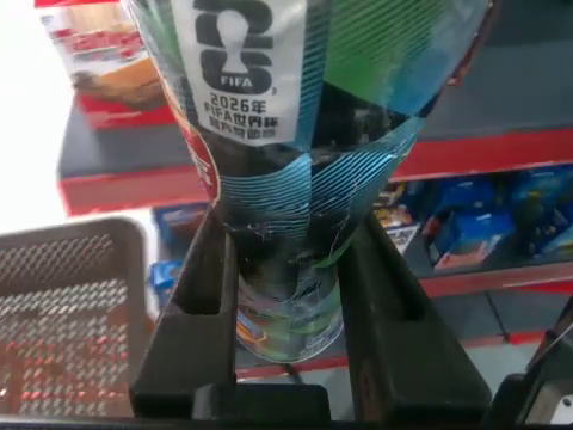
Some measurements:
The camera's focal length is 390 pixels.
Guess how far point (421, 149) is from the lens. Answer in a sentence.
The camera sees point (421, 149) at a depth of 42.9 cm.
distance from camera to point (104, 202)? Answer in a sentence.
The distance from the camera to point (104, 202) is 40.2 cm.
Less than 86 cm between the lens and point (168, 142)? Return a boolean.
true
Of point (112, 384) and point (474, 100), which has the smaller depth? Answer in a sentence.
In the comparison between point (112, 384) and point (474, 100), the closer to the camera is point (112, 384).
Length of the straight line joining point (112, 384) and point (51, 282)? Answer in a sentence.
The Euclidean distance from point (112, 384) to point (51, 282) measures 14.2 cm.
